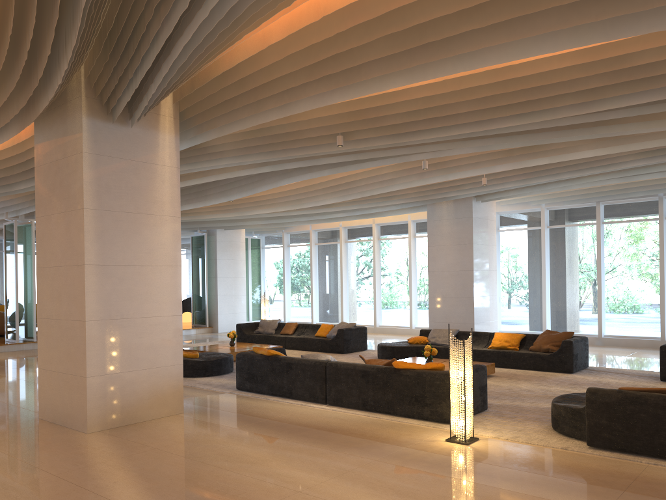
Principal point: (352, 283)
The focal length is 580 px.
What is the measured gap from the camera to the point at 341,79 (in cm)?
574

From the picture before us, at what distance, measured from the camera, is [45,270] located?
7.02 meters

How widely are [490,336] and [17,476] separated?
28.5ft

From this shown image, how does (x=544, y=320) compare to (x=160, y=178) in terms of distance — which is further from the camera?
(x=544, y=320)

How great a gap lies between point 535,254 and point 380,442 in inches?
424

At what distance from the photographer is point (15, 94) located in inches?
256

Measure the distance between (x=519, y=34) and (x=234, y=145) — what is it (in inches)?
200

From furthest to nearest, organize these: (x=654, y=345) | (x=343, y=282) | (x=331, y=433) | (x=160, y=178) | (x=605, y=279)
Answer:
(x=343, y=282) > (x=605, y=279) > (x=654, y=345) > (x=160, y=178) > (x=331, y=433)

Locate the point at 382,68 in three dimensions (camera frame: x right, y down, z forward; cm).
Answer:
(28, -203, 543)

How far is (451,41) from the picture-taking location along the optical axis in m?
5.01

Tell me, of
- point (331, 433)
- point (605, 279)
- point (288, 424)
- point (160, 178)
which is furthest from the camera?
point (605, 279)

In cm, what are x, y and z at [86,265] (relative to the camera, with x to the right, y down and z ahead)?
(-297, -19, 641)

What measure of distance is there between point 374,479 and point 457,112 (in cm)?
445

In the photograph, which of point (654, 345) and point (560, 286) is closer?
point (654, 345)

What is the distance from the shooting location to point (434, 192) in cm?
1286

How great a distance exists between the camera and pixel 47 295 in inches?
275

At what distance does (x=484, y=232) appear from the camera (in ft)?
46.0

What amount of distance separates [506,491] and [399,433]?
6.23 ft

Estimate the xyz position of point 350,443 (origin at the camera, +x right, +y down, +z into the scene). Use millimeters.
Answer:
(-28, 1624, 5849)

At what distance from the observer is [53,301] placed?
6894 millimetres

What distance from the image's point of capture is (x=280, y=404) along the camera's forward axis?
7.79 metres

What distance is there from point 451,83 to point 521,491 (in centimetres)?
451

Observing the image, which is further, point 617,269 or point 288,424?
point 617,269
